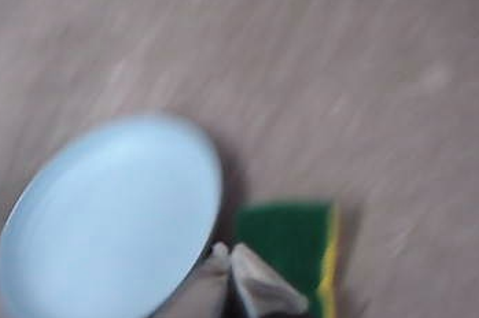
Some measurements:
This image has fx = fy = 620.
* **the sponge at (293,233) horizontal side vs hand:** right
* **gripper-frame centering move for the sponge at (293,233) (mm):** right: 40; down: 122
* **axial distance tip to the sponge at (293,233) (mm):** 232
